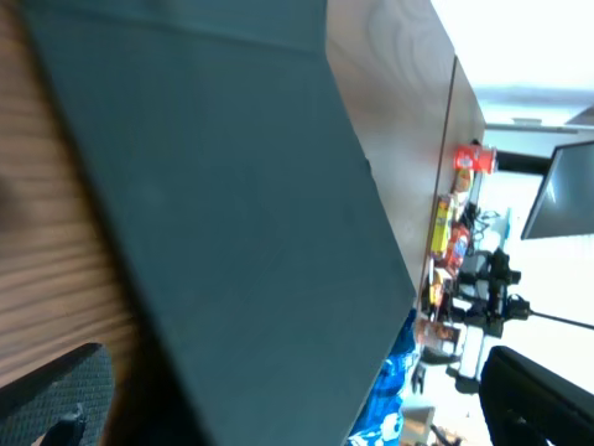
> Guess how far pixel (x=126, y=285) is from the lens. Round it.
About 16 centimeters.
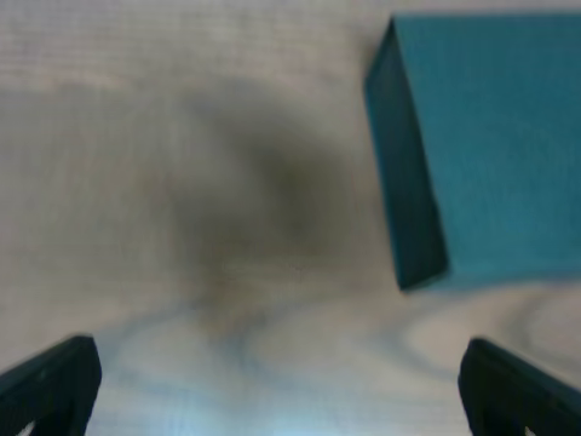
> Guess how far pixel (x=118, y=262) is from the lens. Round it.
About 28 centimeters.
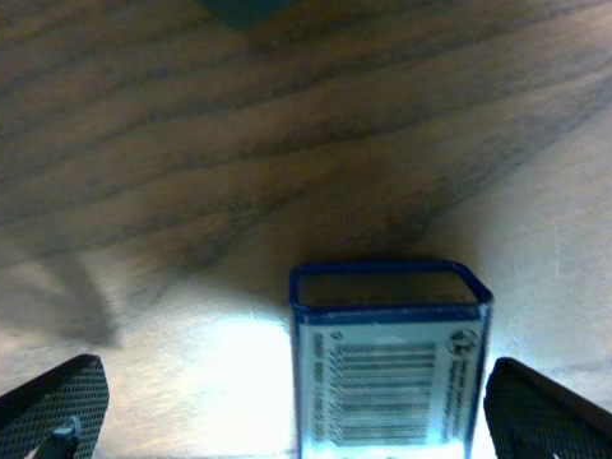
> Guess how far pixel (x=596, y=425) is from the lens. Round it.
About 6 centimeters.
